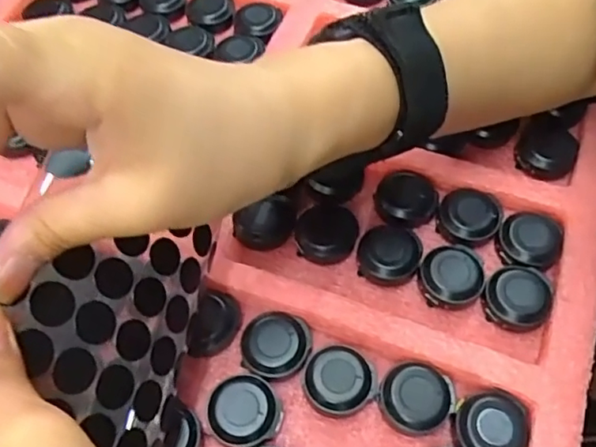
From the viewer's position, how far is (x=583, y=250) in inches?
10.52

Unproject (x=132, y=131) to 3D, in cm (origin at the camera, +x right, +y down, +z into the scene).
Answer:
(-4.1, -2.3, 14.4)

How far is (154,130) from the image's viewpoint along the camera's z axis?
14.5 centimetres

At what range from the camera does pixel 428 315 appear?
0.876 feet

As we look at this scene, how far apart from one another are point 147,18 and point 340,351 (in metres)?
0.24

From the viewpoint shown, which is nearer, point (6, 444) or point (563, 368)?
point (6, 444)

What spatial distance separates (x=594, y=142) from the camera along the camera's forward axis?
29.9 centimetres

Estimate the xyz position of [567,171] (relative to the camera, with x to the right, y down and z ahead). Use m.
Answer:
(0.141, -0.027, 0.301)

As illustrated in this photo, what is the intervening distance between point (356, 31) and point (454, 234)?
0.11 m

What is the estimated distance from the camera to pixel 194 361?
0.847 ft

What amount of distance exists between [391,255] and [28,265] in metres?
0.16

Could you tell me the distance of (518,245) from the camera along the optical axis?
0.893ft

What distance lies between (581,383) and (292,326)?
4.76 inches

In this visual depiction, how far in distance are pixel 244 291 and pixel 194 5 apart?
204 mm

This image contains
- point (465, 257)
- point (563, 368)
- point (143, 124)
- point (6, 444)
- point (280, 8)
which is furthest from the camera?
point (280, 8)

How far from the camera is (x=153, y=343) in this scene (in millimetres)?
200

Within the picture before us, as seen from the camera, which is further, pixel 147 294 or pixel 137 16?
pixel 137 16

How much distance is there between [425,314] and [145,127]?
170mm

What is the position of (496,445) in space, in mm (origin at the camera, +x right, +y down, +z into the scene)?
(78, 87, 227)

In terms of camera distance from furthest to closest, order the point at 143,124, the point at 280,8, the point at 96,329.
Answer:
the point at 280,8
the point at 96,329
the point at 143,124

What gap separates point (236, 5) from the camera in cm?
37.0

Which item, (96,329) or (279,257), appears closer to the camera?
(96,329)

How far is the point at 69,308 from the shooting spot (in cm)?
18.0
